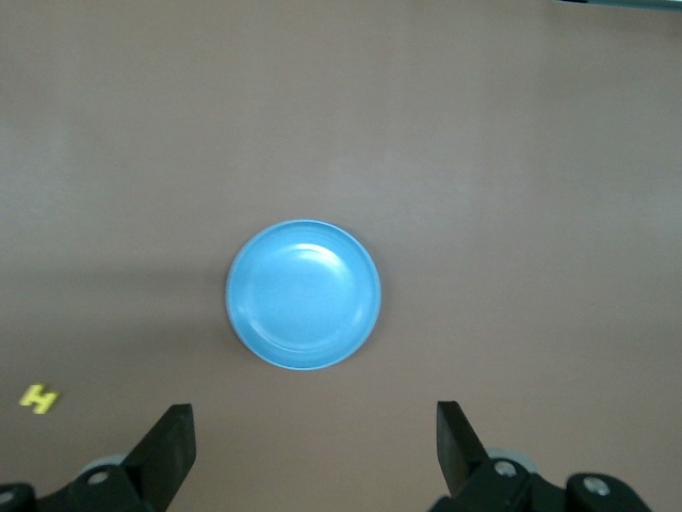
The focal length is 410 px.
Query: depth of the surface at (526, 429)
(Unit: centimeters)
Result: 59.5
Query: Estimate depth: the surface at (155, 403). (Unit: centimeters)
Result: 55.6
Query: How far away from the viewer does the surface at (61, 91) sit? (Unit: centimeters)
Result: 52.4
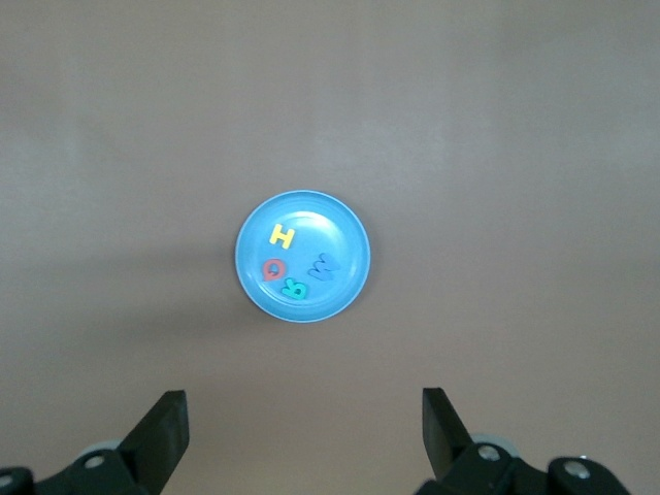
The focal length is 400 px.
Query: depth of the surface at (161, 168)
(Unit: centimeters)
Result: 58.4
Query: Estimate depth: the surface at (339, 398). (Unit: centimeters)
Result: 64.3
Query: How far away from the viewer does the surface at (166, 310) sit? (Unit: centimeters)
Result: 61.1
